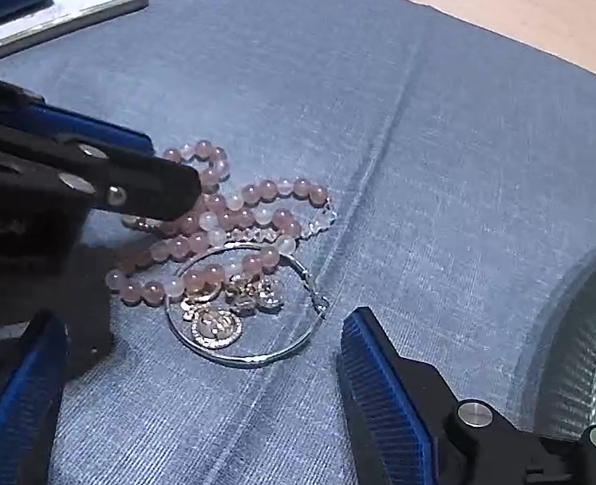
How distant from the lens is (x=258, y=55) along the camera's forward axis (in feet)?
0.71

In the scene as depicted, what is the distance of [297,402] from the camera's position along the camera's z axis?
124 millimetres

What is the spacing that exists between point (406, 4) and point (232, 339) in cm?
23.5

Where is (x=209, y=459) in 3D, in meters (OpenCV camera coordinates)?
(-0.019, 0.053, 0.110)

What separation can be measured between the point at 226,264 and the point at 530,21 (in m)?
0.28

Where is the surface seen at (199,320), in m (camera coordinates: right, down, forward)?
(-0.027, 0.022, 0.134)

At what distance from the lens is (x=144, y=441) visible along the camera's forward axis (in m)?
0.11

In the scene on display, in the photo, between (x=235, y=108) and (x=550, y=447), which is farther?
(x=235, y=108)

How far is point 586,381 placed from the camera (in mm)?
138

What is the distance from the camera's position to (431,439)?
0.08 meters

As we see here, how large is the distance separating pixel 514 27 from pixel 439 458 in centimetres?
29.1

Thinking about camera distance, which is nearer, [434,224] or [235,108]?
[434,224]

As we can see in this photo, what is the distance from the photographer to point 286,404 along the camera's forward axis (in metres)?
0.12

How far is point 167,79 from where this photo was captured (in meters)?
0.20

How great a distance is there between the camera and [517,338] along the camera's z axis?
14.5cm

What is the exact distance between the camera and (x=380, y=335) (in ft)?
0.36

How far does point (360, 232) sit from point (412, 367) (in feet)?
0.23

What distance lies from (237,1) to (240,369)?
0.21m

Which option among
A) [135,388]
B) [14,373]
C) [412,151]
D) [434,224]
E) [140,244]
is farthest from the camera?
[412,151]

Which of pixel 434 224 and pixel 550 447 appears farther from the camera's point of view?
pixel 434 224

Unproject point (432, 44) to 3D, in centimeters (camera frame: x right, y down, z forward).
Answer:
(7.7, -10.3, 24.3)

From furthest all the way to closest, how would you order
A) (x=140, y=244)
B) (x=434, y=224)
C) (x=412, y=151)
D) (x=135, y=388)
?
(x=412, y=151) > (x=434, y=224) > (x=140, y=244) > (x=135, y=388)

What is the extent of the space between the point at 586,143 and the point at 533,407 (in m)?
0.14
